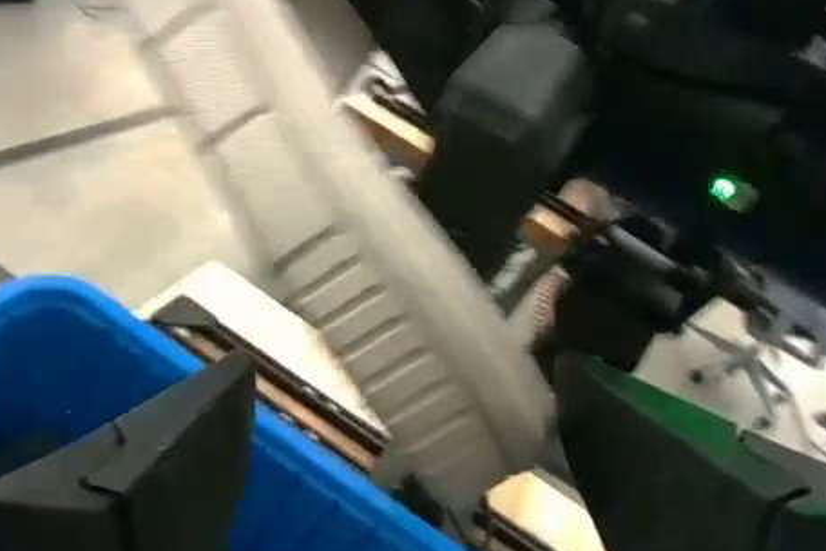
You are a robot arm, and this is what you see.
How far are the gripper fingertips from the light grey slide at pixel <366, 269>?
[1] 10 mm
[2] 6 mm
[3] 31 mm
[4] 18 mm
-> 3
